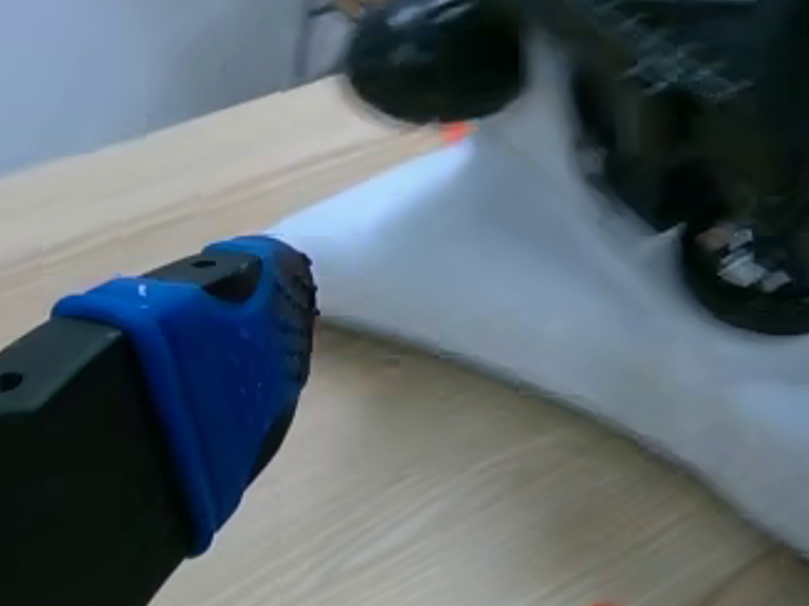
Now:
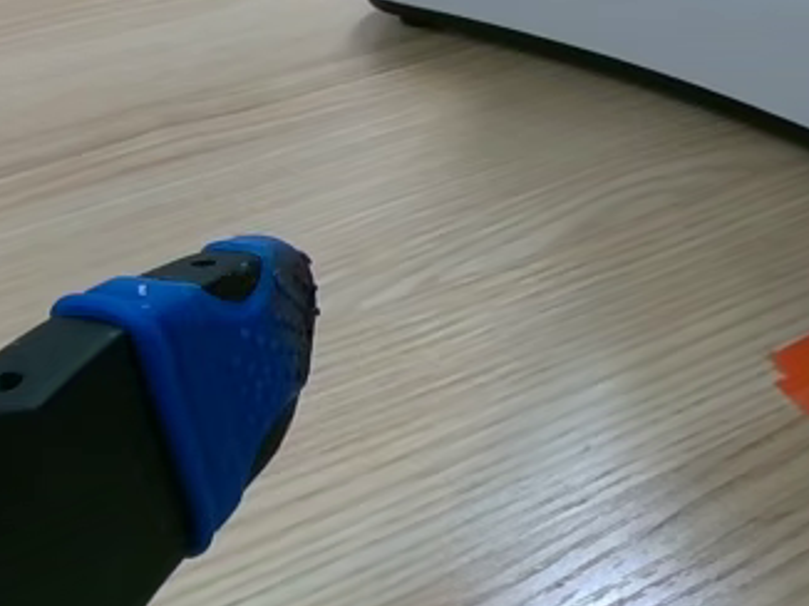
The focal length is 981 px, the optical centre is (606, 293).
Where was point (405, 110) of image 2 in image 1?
[312, 407]
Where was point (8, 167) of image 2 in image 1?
hidden
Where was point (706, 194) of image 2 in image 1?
[536, 477]
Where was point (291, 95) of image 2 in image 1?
hidden
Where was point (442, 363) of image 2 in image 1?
out of view
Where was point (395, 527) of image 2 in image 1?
out of view
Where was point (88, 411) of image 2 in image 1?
on the gripper
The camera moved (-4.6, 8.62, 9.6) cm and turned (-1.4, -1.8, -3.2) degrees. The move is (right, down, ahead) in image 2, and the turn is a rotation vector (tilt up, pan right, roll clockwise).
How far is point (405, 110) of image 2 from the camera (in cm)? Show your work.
In image 1: (312, 407)
Lens distortion: small
Corrected for the turn = (312, 407) rotated by (1.4, 1.8, 3.2) degrees = (341, 366)
Shift in y = 366 - 110 = 256 px
Pixels from centre = 366 - 293 = 73 px
Depth = (focal length × move down - pixels from centre × move ahead) / shift = (981 × 8.62 - 73 × 9.6) / 256 = (8456.22 - 700.8) / 256 = 7755.42 / 256 = 30.3 cm
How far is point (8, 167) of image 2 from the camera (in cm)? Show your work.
In image 1: hidden, so can't triangulate
Depth by eye ≈ 27.4 cm
